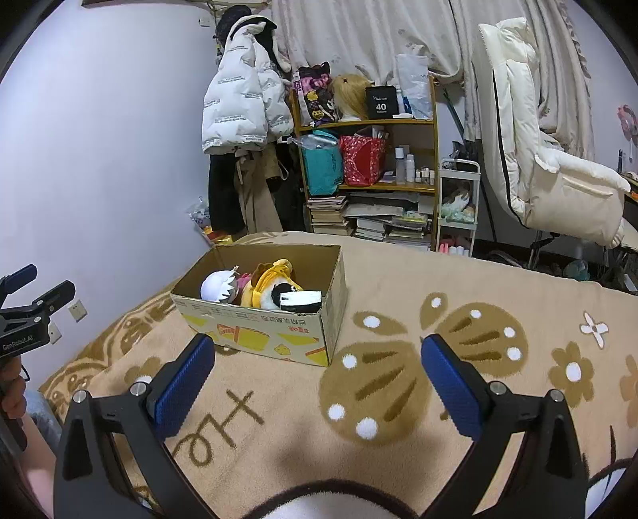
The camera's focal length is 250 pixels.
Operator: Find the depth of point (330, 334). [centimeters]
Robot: 32.0 cm
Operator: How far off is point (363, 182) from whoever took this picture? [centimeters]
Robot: 115.7 cm
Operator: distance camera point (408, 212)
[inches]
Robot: 46.8 in
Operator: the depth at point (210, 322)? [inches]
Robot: 13.2 in
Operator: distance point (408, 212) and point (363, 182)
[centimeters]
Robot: 28.2 cm
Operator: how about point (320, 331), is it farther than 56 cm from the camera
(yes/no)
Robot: no
